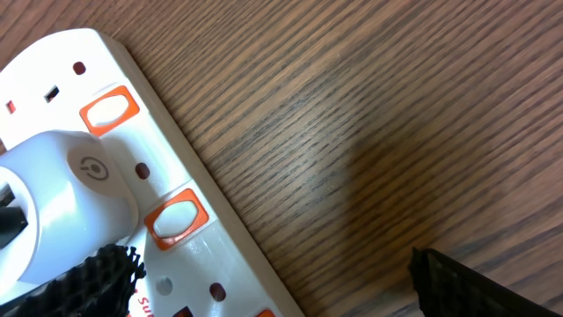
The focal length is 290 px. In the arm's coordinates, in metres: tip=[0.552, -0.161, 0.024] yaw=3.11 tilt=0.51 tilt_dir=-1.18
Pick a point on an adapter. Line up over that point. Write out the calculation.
Adapter: pixel (61, 184)
Where the gripper would land: (293, 241)
Error right in the image ≈ -0.059 m
Error up in the image ≈ 0.026 m
Image right, in the arm's axes = (cos(yaw), sin(yaw)) = (cos(3.11), sin(3.11)) = (-1.000, 0.032)
Image up, in the arm's axes = (-sin(yaw), cos(yaw)) = (-0.032, -1.000)
Move = error right * image right + error up * image up = -0.059 * (-1.000, 0.032) + 0.026 * (-0.032, -1.000) = (0.058, -0.028) m
New position = tip + move = (0.552, -0.161) + (0.058, -0.028) = (0.610, -0.189) m
Length of the move = sqrt(0.058^2 + (-0.028)^2) = 0.064 m
Lined up to begin with (within 0.02 m)? 0.064 >= 0.02, so no
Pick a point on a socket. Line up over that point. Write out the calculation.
Socket: pixel (202, 255)
Where the gripper would land: (293, 241)
Error right in the image ≈ -0.031 m
Error up in the image ≈ -0.002 m
Image right, in the arm's axes = (cos(yaw), sin(yaw)) = (cos(3.11), sin(3.11)) = (-1.000, 0.032)
Image up, in the arm's axes = (-sin(yaw), cos(yaw)) = (-0.032, -1.000)
Move = error right * image right + error up * image up = -0.031 * (-1.000, 0.032) + (-0.002) * (-0.032, -1.000) = (0.031, 0.001) m
New position = tip + move = (0.552, -0.161) + (0.031, 0.001) = (0.583, -0.160) m
Length of the move = sqrt(0.031^2 + 0.001^2) = 0.031 m
Lined up to begin with (within 0.02 m)? 0.031 >= 0.02, so no
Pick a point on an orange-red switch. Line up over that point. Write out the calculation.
Orange-red switch: pixel (176, 218)
Where the gripper would land: (293, 241)
Error right in the image ≈ -0.041 m
Error up in the image ≈ 0.012 m
Image right, in the arm's axes = (cos(yaw), sin(yaw)) = (cos(3.11), sin(3.11)) = (-1.000, 0.032)
Image up, in the arm's axes = (-sin(yaw), cos(yaw)) = (-0.032, -1.000)
Move = error right * image right + error up * image up = -0.041 * (-1.000, 0.032) + 0.012 * (-0.032, -1.000) = (0.041, -0.013) m
New position = tip + move = (0.552, -0.161) + (0.041, -0.013) = (0.593, -0.174) m
Length of the move = sqrt(0.041^2 + (-0.013)^2) = 0.043 m
Lined up to begin with (within 0.02 m)? 0.043 >= 0.02, so no
